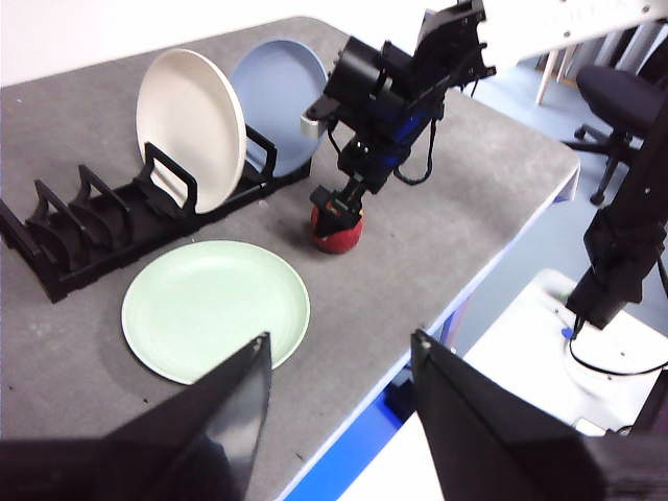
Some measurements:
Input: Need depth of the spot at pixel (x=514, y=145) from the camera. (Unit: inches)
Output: 36.9 inches
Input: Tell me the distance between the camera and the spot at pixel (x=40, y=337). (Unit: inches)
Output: 19.3 inches
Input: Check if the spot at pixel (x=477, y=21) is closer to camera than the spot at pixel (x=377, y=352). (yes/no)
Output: yes
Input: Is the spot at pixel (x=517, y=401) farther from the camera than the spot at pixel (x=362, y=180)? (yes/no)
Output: no
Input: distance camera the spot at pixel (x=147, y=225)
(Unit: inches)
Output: 24.1 inches
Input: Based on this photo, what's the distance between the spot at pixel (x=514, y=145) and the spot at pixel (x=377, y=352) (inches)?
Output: 23.2 inches
